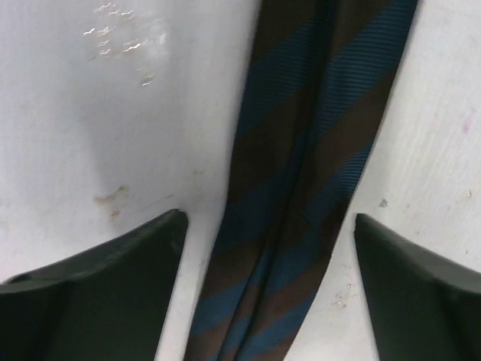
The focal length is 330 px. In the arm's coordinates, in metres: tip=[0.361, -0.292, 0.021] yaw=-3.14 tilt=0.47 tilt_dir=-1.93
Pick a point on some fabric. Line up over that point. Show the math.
Fabric: at (329, 37)
Spot straight below the gripper: (266, 212)
Offset right in the image ~ 0.025 m
Offset up in the image ~ 0.075 m
Image right, in the arm's axes = (cos(yaw), sin(yaw)) = (cos(-3.14), sin(-3.14)) = (-1.000, -0.002)
Image up, in the arm's axes = (-sin(yaw), cos(yaw)) = (0.002, -1.000)
Move = offset right * image right + offset up * image up = 0.025 * (-1.000, -0.002) + 0.075 * (0.002, -1.000) = (-0.025, -0.075) m
Goal = tip + move = (0.361, -0.292) + (-0.025, -0.075) = (0.336, -0.367) m
Length of the move = sqrt((-0.025)**2 + (-0.075)**2) = 0.079 m
Lined up before moving (within 0.02 m)? 0.079 >= 0.02, so no
